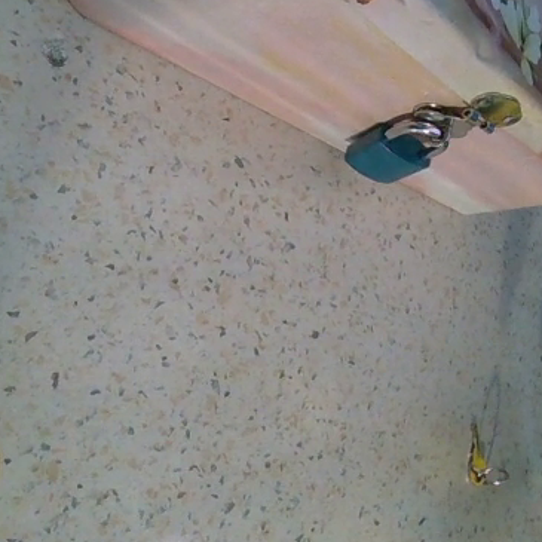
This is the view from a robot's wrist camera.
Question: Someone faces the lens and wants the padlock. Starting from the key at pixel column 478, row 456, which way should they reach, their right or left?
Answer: Right

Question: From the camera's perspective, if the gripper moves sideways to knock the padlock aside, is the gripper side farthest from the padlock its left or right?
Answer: Left

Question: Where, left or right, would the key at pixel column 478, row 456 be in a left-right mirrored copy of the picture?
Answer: Left

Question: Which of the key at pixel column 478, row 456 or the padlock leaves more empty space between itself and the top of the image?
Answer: The key

